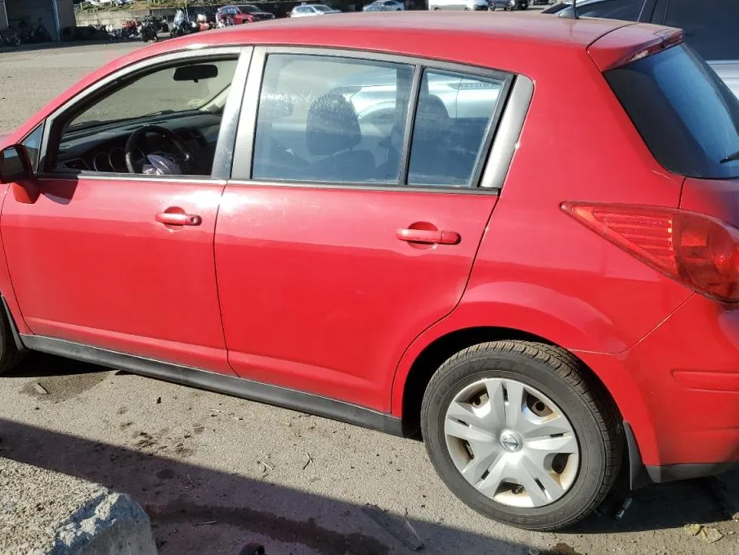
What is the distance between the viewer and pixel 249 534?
3.19 metres

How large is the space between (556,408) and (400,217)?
0.88 metres

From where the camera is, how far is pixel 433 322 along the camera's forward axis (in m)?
3.00

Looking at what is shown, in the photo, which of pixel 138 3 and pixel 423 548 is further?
pixel 138 3

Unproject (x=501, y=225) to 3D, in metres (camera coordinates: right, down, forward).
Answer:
(0.45, -0.18, 2.83)

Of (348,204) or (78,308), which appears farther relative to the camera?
(78,308)

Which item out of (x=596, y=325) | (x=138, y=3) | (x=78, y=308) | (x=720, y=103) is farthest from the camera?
(x=138, y=3)

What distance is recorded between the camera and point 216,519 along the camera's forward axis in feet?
10.8

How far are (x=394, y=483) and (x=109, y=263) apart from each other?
1608mm

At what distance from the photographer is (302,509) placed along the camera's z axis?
334 centimetres

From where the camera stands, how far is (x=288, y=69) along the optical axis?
3.37 metres

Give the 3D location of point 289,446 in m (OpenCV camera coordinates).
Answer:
(-0.37, 0.78, 3.82)

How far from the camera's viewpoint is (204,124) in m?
4.56

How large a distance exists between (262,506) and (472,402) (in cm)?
99

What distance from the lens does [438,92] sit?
305 centimetres

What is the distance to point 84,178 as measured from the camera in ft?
12.5

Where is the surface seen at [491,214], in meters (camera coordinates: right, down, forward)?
(0.42, -0.22, 2.86)

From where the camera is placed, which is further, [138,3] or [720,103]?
[138,3]

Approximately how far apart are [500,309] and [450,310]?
0.19 metres

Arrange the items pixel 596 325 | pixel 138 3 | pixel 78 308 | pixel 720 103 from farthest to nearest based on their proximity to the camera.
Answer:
pixel 138 3
pixel 78 308
pixel 720 103
pixel 596 325

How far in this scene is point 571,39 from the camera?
2.97 m

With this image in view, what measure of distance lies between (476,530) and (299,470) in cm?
86

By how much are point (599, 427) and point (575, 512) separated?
378 millimetres
